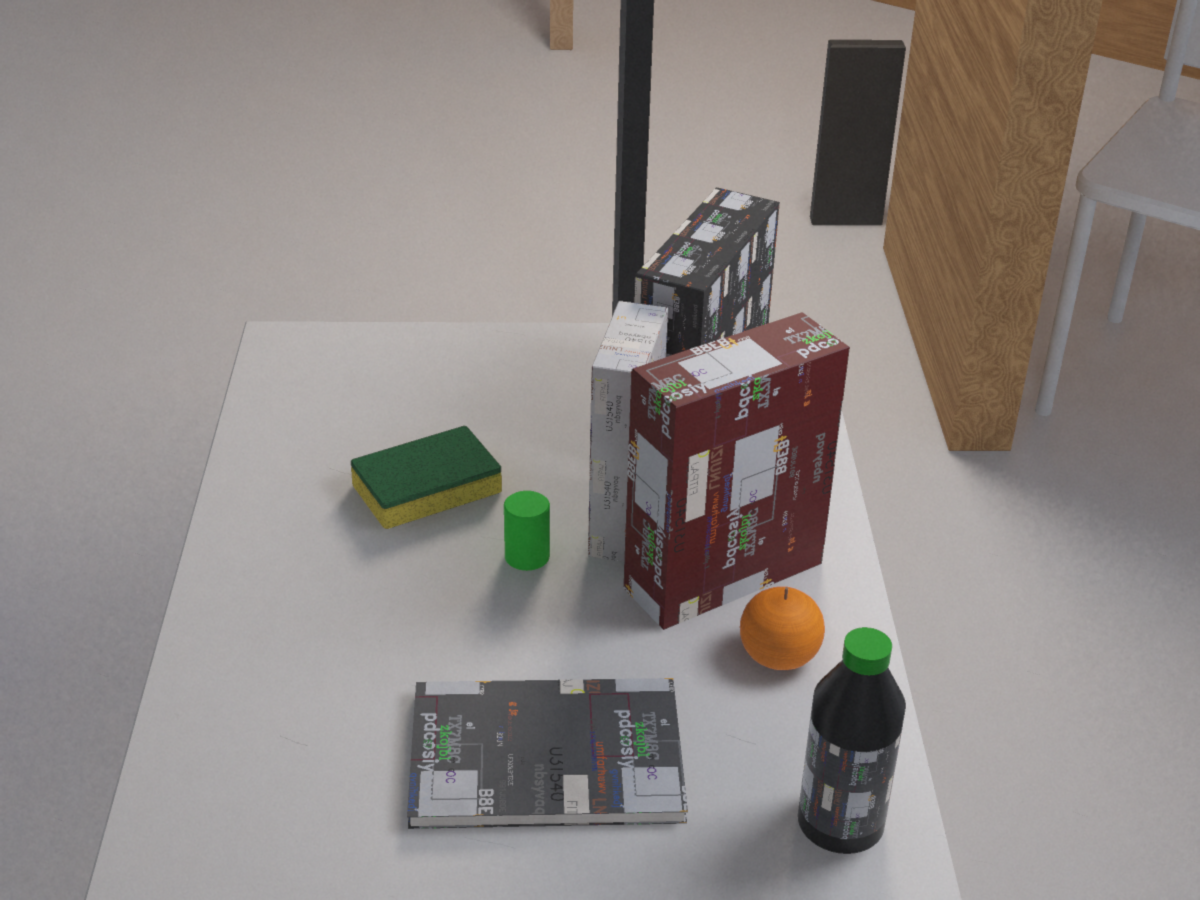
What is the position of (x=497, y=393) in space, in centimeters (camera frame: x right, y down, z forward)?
(-9.5, -5.2, 154.9)

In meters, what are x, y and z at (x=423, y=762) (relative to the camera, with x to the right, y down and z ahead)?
(-0.122, 0.216, 1.159)

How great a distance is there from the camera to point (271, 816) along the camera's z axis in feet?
3.72

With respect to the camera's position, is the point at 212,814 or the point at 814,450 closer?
the point at 212,814

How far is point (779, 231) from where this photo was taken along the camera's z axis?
11.493 ft

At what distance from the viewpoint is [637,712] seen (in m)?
1.20

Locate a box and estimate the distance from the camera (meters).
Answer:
(611,418), 1.276 meters

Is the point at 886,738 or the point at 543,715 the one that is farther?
the point at 543,715

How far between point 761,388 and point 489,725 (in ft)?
1.02

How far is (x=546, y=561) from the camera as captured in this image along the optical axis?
4.429 ft

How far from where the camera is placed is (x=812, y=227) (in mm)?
3520

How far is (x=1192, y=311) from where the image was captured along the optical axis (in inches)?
128.89

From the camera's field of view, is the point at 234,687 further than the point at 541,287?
No

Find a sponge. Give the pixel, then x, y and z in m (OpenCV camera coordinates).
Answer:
(426, 476), at (-0.145, 0.022, 1.398)

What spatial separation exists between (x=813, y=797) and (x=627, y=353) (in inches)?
14.33

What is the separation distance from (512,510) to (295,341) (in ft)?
1.31

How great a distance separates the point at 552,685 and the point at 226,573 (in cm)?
29.6

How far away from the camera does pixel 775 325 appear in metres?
1.26

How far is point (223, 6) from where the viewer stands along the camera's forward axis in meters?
4.44
